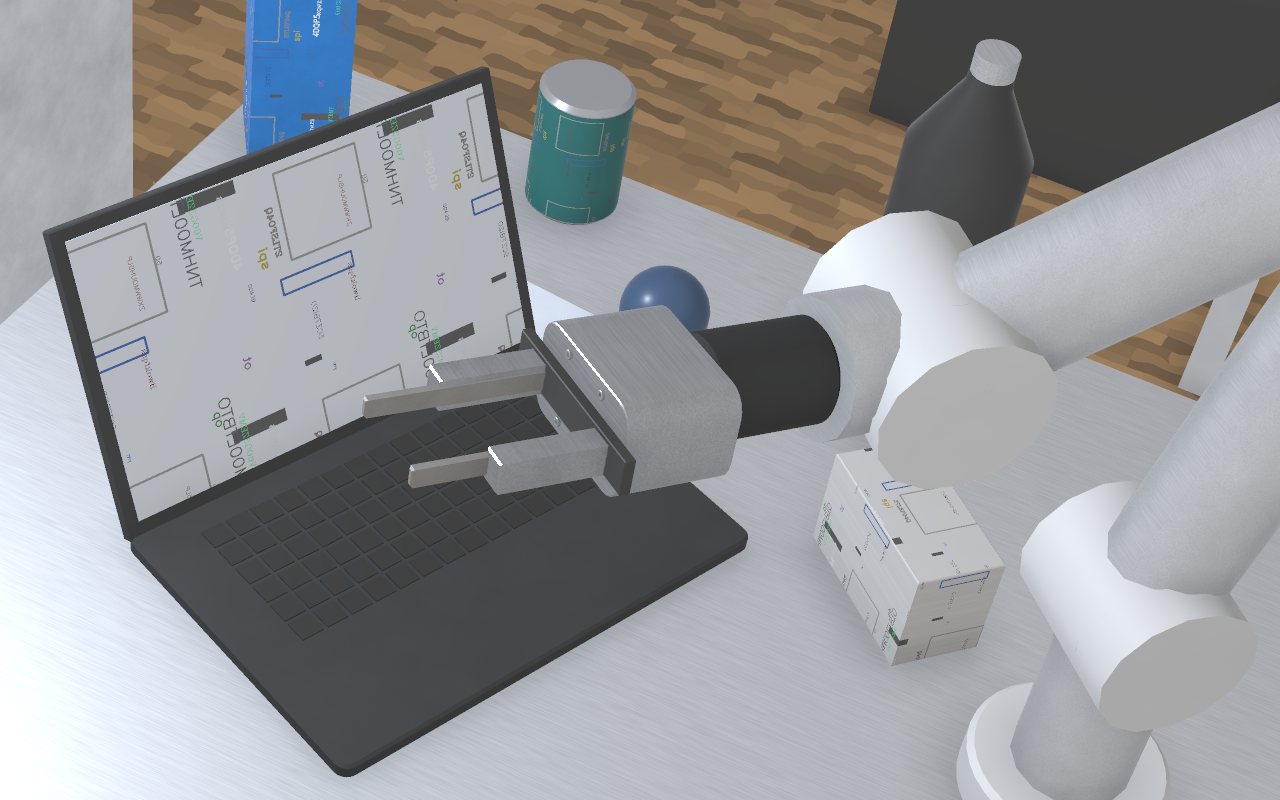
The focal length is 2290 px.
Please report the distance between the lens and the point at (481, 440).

157 centimeters.

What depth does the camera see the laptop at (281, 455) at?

It's roughly 152 centimeters from the lens.

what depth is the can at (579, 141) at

173 centimeters.

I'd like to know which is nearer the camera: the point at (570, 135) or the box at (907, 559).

That's the box at (907, 559).

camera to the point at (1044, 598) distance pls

The depth is 132 centimeters.

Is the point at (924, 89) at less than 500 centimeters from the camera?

Yes.

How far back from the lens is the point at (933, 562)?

Looks like 146 centimeters.

